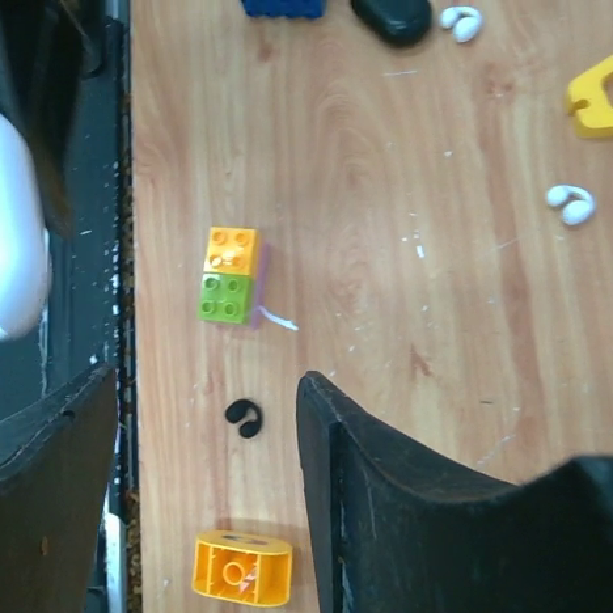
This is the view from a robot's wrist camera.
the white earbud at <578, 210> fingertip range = 30 cm
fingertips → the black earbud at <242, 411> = 25 cm
